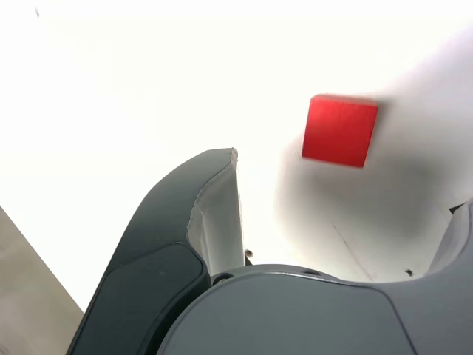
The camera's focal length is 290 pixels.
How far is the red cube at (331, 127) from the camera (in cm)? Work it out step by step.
Physical size: about 4.0 cm
Endpoints: (306, 123), (372, 134)
Apparent size = sqrt((372 - 306)^2 + (134 - 123)^2) = 67 px
Distance from the camera = focal length * physical size / apparent size = 290 * 4.0 / 67 = 17.3 cm
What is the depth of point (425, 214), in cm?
21.8
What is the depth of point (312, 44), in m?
0.20
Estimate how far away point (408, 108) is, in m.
0.20
